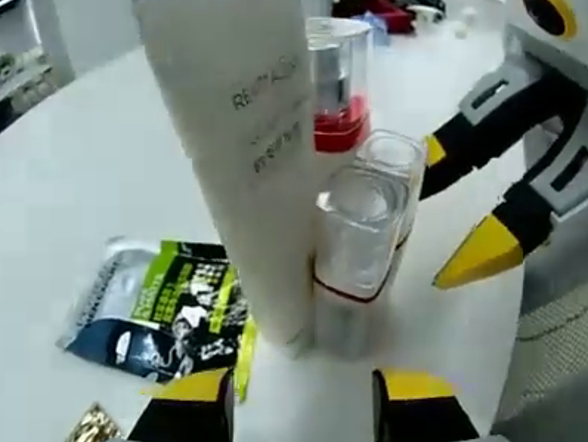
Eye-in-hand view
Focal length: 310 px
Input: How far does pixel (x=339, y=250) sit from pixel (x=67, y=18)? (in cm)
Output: 272.4cm
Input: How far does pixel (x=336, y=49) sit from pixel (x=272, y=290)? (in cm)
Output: 9.3cm
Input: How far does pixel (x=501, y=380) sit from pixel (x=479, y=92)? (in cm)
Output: 18.1cm
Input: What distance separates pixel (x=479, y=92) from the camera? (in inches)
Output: 5.7in
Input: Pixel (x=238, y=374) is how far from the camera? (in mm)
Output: 174mm
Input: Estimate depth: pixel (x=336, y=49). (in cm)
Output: 10.0cm
